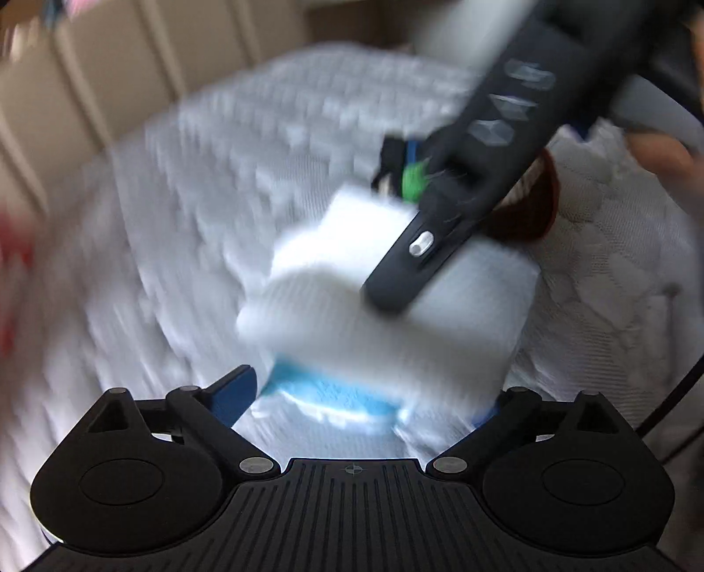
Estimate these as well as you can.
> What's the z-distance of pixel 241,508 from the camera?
About 4.5 centimetres.
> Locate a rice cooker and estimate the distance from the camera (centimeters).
Rice cooker not visible.
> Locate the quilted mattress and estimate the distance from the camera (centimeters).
211,176, 33.1 centimetres
